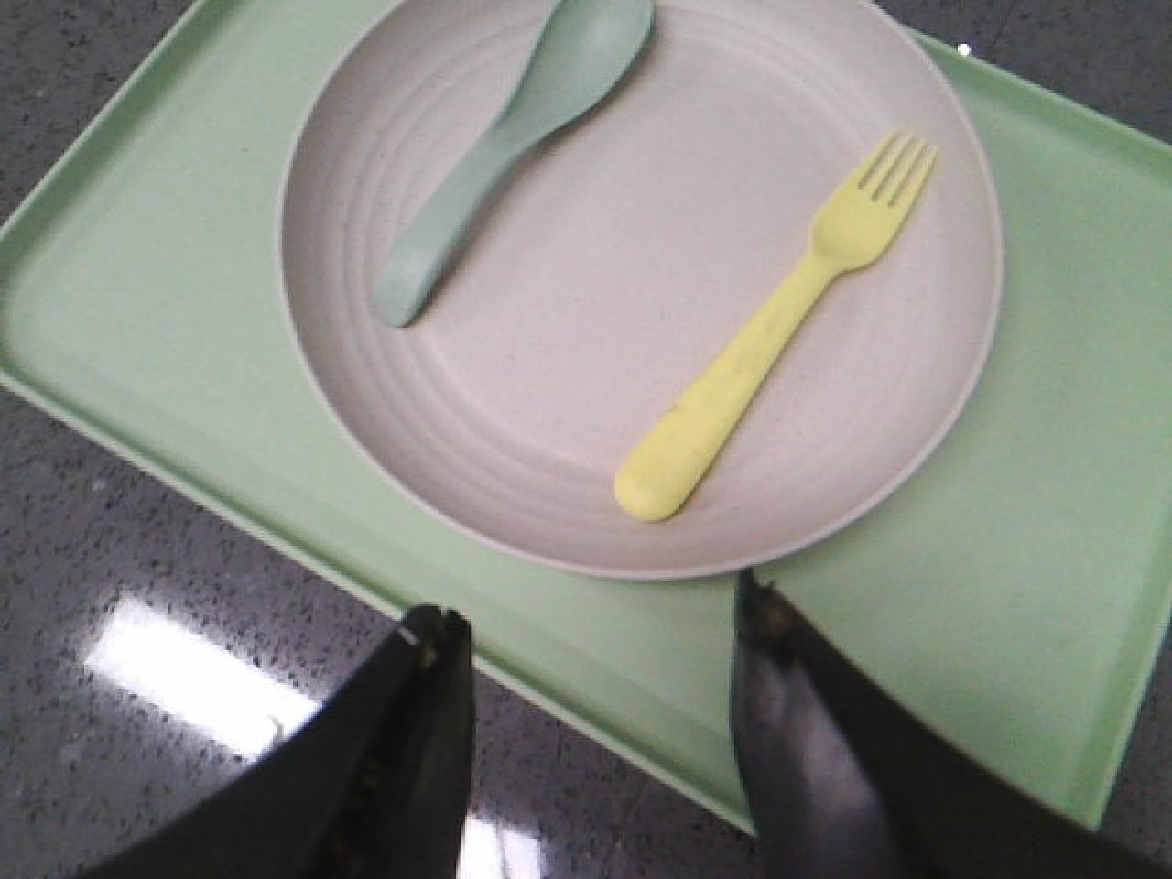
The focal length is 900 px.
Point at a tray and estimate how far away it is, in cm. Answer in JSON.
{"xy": [998, 594], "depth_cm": 27.7}
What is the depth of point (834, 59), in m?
0.319
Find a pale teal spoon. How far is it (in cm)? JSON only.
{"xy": [592, 37], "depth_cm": 31.7}
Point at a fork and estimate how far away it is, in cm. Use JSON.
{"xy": [861, 218], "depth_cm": 30.6}
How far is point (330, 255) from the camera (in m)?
0.289
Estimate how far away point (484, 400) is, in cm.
29.1
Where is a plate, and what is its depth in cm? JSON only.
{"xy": [619, 257], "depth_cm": 30.6}
